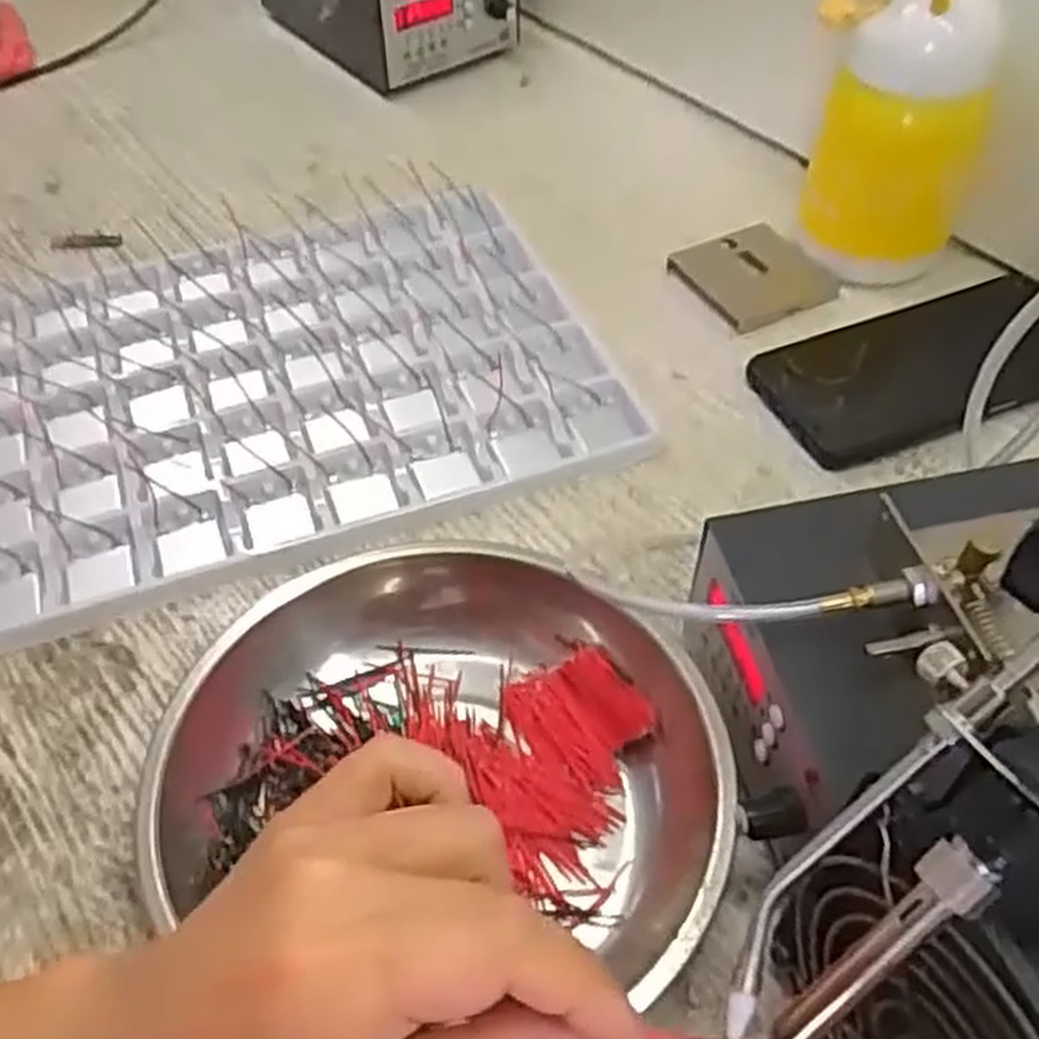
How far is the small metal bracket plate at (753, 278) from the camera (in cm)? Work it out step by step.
Endpoints: (667, 258), (839, 288)
Physical size ≈ 9.4 cm
Apparent size = sqrt((839 - 667)^2 + (288 - 258)^2) = 175 px
Focal length ≈ 980 px
Distance from the camera = focal length * physical size / apparent size = 980 * 9.4 / 175 = 52.6 cm
